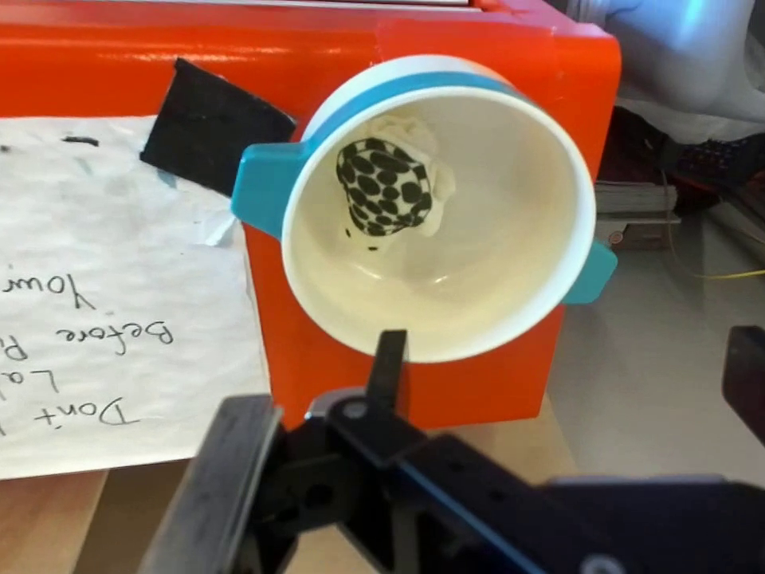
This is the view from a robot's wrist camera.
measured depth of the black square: 24.3 centimeters
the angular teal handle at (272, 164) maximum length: 3.2 centimeters
